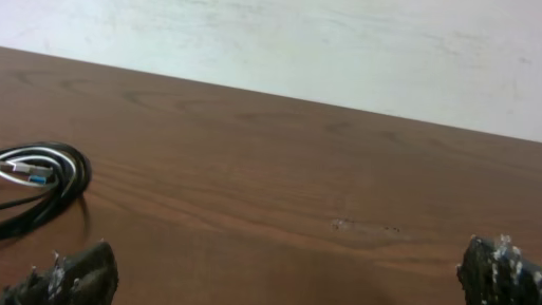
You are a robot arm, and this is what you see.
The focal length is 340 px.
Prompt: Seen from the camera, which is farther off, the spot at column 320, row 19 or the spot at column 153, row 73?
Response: The spot at column 153, row 73.

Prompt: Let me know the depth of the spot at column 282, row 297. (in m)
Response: 0.276 meters.

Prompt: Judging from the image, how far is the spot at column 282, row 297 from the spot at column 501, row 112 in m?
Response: 0.510 meters.

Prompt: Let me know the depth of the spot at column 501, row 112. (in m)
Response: 0.561 meters.

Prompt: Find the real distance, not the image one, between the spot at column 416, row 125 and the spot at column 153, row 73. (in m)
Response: 0.484 meters.

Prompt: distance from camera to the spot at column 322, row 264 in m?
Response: 0.307 meters.

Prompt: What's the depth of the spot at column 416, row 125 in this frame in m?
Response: 0.573 meters.

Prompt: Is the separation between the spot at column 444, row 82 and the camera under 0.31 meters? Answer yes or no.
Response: No.

